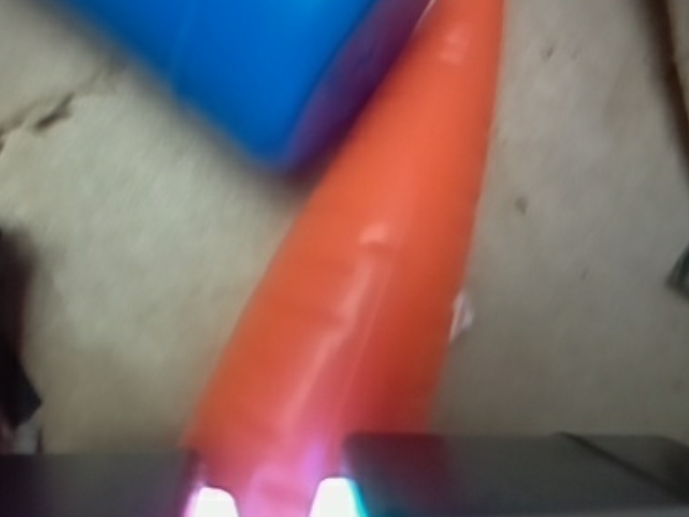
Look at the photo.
I need the actual distance from the point at 158,291 to the point at 24,274, not the on-screen one.
=> 2.2 centimeters
What is the distance between the camera and the point at 174,326?
Options: 4.6 centimeters | 1.2 centimeters | 9.0 centimeters | 2.4 centimeters
=> 9.0 centimeters
In this picture, how far from the camera is the point at 21,329?
Options: 8.8 centimeters | 5.9 centimeters | 13.1 centimeters
=> 8.8 centimeters
Is distance camera to the point at 547,35 smaller than 20 centimeters?
Options: Yes | No
=> Yes
Find the distance between the point at 158,291 and the camera.
Options: 16.4 centimeters | 54.3 centimeters | 29.8 centimeters | 9.0 centimeters
=> 9.0 centimeters
Let me know the depth of the point at 501,77.
Options: 9.4 centimeters | 17.3 centimeters
=> 9.4 centimeters
distance from the point at 174,326 to the point at 63,81?
Options: 2.8 centimeters | 1.8 centimeters | 4.2 centimeters
=> 4.2 centimeters
Checking: how far is the point at 24,274 from my camera right now?
Options: 5.7 centimeters | 8.8 centimeters | 3.7 centimeters
=> 8.8 centimeters
